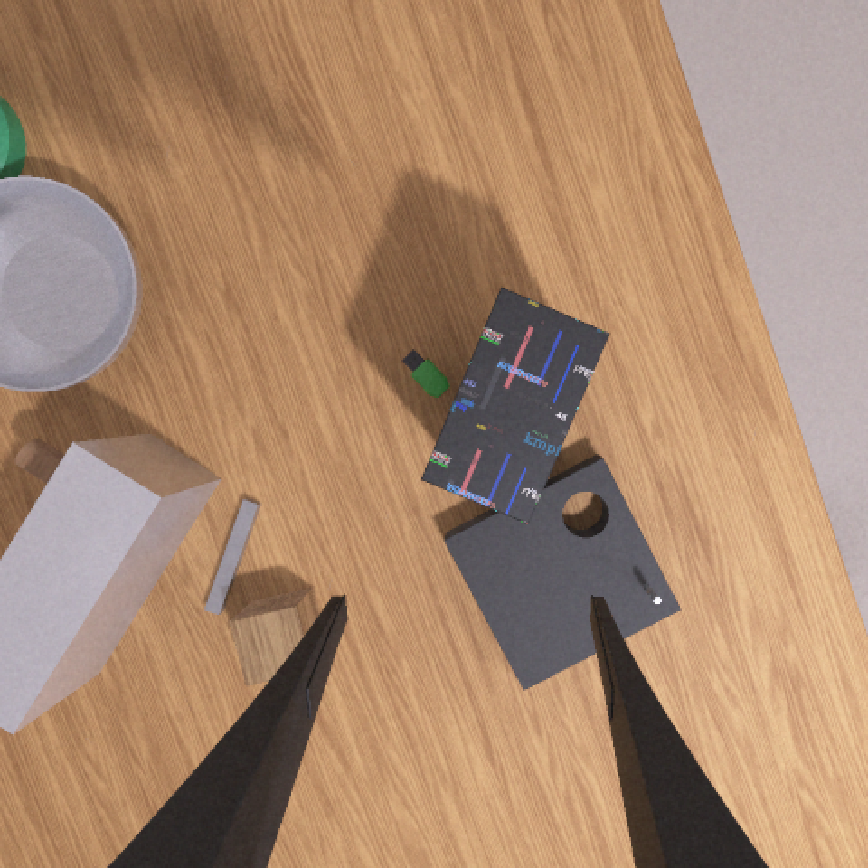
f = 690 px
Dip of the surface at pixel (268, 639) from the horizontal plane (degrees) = 0°
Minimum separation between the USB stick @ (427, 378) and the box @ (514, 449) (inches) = 0.6 inches
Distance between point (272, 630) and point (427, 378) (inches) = 8.0 inches
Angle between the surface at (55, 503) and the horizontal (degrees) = 0°
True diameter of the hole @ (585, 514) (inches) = 1.3 inches
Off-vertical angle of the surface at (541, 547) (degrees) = 90°
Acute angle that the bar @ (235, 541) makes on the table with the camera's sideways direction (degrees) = 70°
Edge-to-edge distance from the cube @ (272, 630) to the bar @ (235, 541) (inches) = 0.7 inches
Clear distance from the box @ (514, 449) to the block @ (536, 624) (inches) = 0.3 inches
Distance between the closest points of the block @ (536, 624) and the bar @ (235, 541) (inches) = 5.5 inches
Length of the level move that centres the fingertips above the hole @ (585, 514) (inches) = 3.1 inches
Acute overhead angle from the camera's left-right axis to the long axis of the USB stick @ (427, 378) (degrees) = 46°
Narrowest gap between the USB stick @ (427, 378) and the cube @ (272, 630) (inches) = 6.6 inches
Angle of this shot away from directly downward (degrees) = 6°
